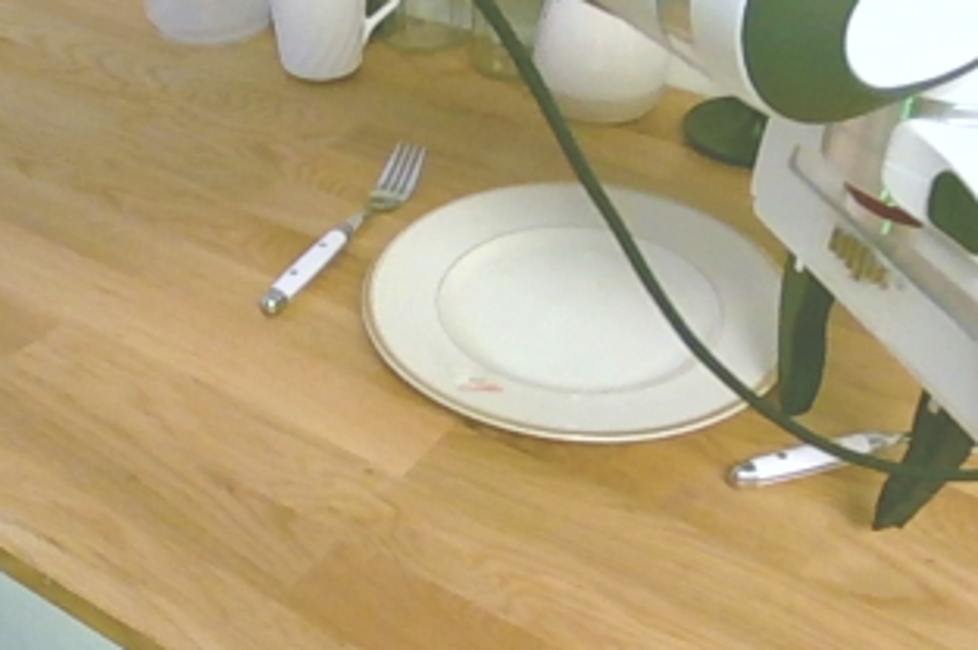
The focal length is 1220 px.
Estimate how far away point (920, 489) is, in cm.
54.3
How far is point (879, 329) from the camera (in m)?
0.526
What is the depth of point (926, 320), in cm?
49.3
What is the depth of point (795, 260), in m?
0.594
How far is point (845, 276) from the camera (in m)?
0.542
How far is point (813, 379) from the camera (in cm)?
62.1
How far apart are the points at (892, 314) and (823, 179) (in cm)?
7.3
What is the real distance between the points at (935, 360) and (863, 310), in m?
0.049
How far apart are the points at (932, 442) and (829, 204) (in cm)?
11.3
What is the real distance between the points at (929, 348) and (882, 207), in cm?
6.0
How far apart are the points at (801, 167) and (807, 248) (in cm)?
3.8
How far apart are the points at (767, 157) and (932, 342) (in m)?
0.137
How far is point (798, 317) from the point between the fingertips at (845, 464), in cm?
7.7
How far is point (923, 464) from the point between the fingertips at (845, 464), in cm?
8.0
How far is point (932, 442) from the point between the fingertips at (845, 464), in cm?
9.1
